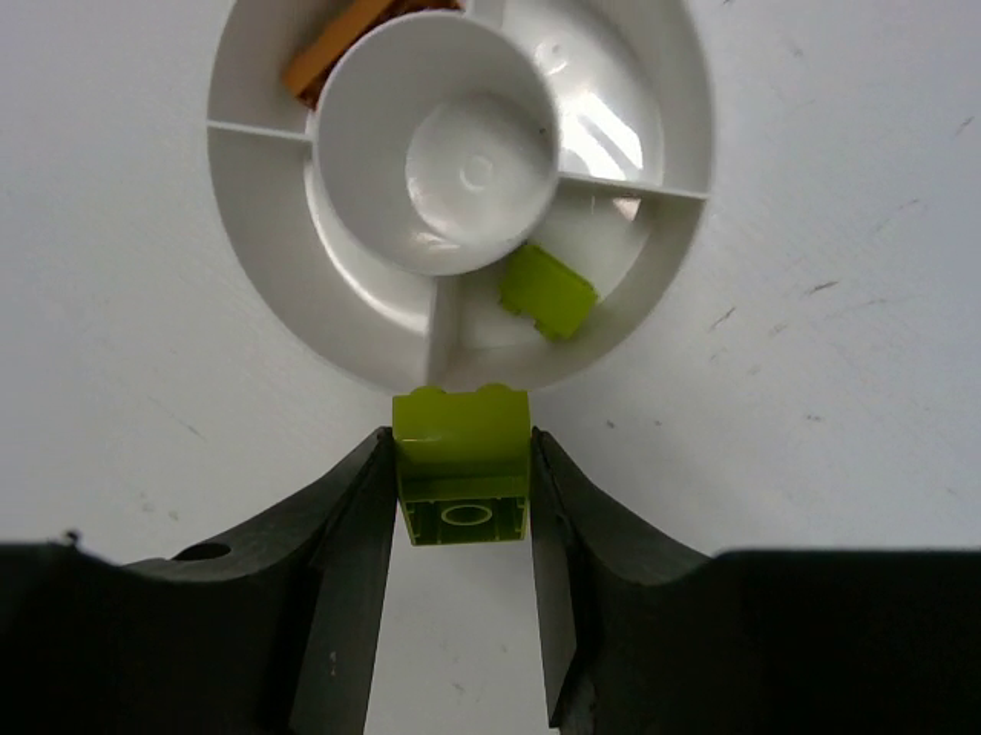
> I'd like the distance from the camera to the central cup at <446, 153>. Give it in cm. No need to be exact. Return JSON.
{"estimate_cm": 23}
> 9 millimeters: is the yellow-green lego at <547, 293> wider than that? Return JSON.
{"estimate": true}
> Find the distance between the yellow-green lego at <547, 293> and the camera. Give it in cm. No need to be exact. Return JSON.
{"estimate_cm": 21}
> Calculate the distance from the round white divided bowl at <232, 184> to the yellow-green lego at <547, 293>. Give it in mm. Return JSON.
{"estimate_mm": 109}
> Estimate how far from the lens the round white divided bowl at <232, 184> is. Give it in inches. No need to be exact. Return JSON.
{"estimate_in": 7}
